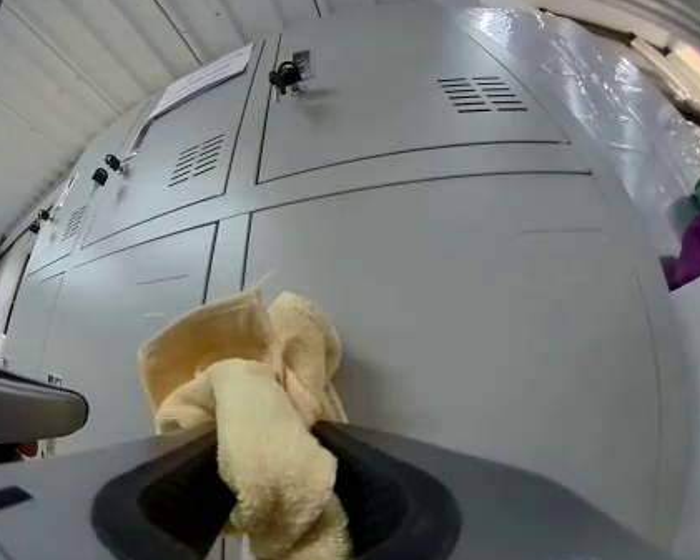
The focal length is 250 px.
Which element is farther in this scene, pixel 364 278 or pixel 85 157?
pixel 85 157

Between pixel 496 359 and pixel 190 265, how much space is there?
8.26 inches

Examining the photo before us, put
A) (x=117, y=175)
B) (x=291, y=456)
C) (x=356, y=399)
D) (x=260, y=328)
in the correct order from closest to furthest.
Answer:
(x=291, y=456), (x=260, y=328), (x=356, y=399), (x=117, y=175)

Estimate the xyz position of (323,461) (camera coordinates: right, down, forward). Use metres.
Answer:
(-0.006, 0.059, 0.072)

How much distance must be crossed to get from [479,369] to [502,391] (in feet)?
0.053

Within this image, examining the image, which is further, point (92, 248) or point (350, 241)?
point (92, 248)

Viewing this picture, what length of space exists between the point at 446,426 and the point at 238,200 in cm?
20.8

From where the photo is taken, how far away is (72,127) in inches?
37.16

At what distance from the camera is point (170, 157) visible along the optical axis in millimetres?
244

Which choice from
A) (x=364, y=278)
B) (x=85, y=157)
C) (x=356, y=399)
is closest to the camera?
(x=356, y=399)

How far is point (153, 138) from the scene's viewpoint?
283 mm

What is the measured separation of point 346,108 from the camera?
213 mm

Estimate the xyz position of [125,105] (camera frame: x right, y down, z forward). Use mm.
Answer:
(-1373, -1208, 1036)

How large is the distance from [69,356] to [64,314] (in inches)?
2.68

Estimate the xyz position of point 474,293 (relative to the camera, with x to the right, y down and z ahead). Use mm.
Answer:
(67, 7, 135)

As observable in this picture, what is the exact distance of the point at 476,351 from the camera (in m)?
0.124

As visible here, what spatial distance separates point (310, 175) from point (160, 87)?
5.828 ft

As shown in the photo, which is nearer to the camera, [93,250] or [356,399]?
[356,399]

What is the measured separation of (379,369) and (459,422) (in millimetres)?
47

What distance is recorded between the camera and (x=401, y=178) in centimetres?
17.1

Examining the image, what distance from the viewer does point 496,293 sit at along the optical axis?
133mm

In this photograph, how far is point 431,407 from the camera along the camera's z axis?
0.116 m

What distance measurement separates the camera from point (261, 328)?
97 millimetres
